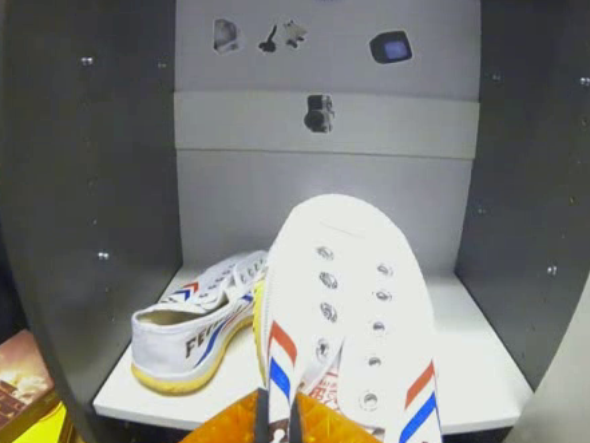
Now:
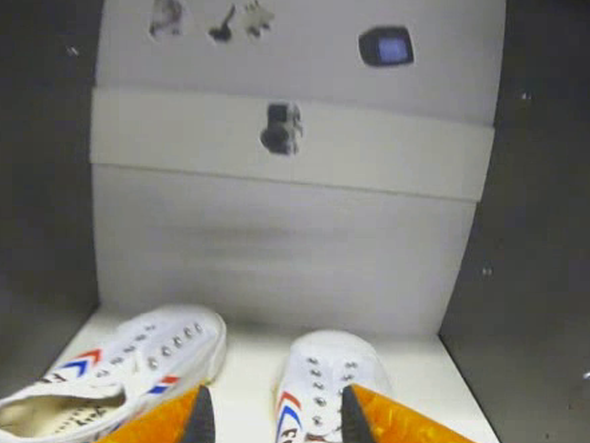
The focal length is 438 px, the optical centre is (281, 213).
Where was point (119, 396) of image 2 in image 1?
[221, 304]
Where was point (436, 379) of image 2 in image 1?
[453, 300]
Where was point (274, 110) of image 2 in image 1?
[313, 100]
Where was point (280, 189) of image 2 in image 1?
[322, 158]
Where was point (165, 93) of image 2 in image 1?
[229, 92]
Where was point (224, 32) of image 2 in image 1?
[270, 45]
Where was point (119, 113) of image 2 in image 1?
[195, 109]
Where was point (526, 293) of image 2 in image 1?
[509, 222]
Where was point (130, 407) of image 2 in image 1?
[231, 306]
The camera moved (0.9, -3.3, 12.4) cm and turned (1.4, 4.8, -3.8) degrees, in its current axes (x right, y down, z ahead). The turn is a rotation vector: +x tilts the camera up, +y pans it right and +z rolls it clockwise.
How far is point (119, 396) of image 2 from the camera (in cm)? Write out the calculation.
In image 1: (221, 304)
Lens distortion: too large to triangulate
Depth by eye ~ 22.6 cm
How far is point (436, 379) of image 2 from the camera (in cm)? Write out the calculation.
In image 1: (453, 300)
Lens distortion: too large to triangulate
Depth by eye ~ 34.4 cm
